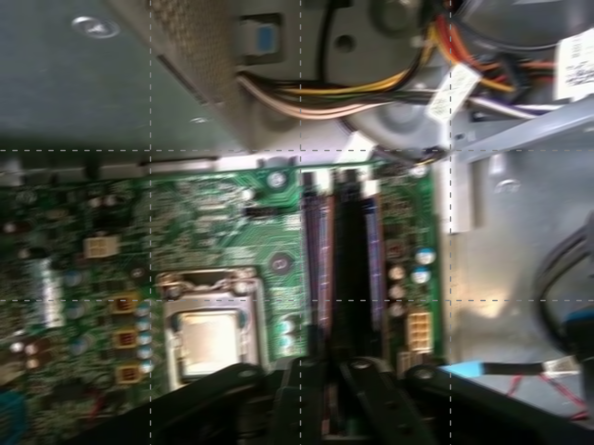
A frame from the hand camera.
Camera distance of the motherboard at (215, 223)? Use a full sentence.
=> Seen from the camera, the motherboard at (215, 223) lies at a depth of 19.0 cm.
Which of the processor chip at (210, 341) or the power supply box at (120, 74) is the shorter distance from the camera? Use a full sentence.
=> Between the processor chip at (210, 341) and the power supply box at (120, 74), the one more in the foreground is the power supply box.
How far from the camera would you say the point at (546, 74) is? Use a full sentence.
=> The camera's distance to the point at (546, 74) comes out to 18.3 cm.
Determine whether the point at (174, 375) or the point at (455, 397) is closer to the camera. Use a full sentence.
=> Of the point at (174, 375) and the point at (455, 397), nearest the camera position is the point at (455, 397).
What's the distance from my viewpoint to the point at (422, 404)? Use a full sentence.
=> Measured from the camera, the point at (422, 404) is 10.0 cm away.
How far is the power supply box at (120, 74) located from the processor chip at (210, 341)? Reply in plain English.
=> Straight-line distance, the power supply box at (120, 74) to the processor chip at (210, 341): 14.3 cm.
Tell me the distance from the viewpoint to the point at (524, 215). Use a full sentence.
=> The distance from the camera to the point at (524, 215) is 20.3 cm.
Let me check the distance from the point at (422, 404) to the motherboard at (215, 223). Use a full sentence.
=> The real-world distance between the point at (422, 404) and the motherboard at (215, 223) is approximately 12.9 cm.
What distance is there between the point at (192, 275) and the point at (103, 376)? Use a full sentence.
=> The distance separating the point at (192, 275) and the point at (103, 376) is roughly 7.4 cm.
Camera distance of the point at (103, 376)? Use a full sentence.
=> The camera is separated from the point at (103, 376) by 19.5 cm.
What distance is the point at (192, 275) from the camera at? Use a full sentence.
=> The point at (192, 275) lies at roughly 19.0 cm from the camera.
